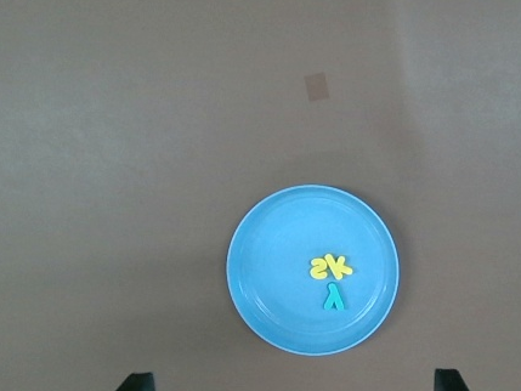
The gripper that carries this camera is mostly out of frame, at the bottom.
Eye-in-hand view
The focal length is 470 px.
From the end effector fingertips to the blue plate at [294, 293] it is 39.9 cm.
